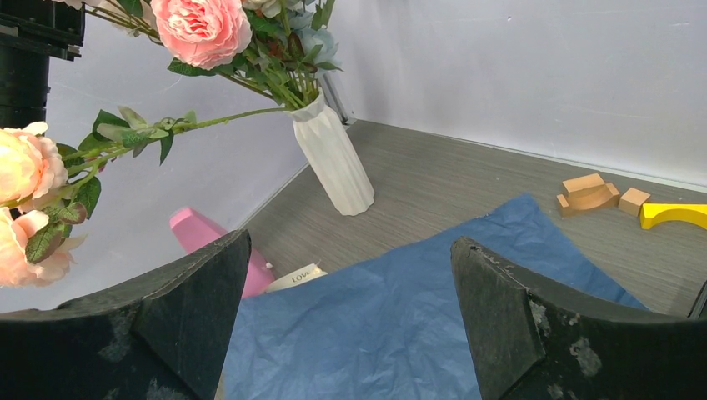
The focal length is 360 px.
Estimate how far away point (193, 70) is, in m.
0.374
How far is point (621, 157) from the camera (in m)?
0.550
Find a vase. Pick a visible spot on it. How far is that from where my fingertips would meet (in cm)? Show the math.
Where the fingertips would meet: pixel (348, 242), depth ~ 14.9 cm
Vase: pixel (320, 132), depth ~ 57.1 cm
Forward = object depth - fingertip depth = 57.1 - 14.9 = 42.2 cm
Right of the fingertips ~ -5.2 cm
Down from the fingertips ~ -12.5 cm
Straight-line distance = sqrt(forward**2 + right**2 + down**2) = sqrt(42.2**2 + (-5.2)**2 + (-12.5)**2) = 44.3 cm
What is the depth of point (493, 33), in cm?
55.5
